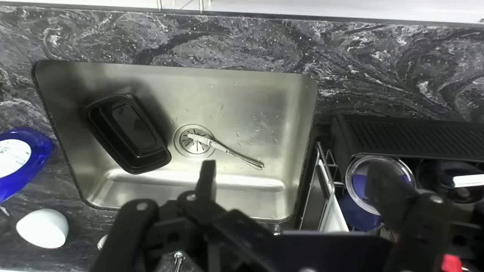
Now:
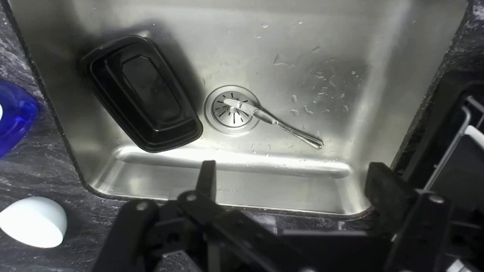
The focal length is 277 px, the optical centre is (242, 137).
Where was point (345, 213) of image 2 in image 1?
[278, 218]
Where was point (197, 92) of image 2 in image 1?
[168, 129]
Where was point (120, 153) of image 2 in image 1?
[110, 174]
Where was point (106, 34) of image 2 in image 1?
[100, 91]
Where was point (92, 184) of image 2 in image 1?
[88, 198]
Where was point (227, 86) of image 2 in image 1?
[190, 125]
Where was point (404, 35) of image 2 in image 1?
[302, 94]
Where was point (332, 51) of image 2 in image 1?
[260, 102]
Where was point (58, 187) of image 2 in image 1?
[62, 201]
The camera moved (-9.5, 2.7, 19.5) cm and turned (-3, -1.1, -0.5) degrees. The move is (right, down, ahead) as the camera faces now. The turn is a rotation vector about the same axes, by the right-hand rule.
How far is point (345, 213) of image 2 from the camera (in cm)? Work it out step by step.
Same point in image 1: (278, 218)
Lens distortion: small
Corrected for the turn = (278, 218) rotated by (3, 1.1, 0.5) degrees = (282, 203)
Parallax in x = 282 - 345 = -63 px
Pixels from centre = 282 - 242 = 40 px
Depth = (focal length * move right - pixels from centre * move ahead) / parallax = (277 * (-9.5) - 40 * 19.5) / (-63) = (-2631.5 - 780) / (-63) = -3411.5 / (-63) = 54.2 cm
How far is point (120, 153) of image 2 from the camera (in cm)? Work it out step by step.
Same point in image 1: (110, 174)
Lens distortion: small
Corrected for the turn = (110, 174) rotated by (3, 1.1, 0.5) degrees = (117, 158)
Parallax in y = 158 - 153 = 5 px, too small to triangulate
Depth ≈ 60.3 cm
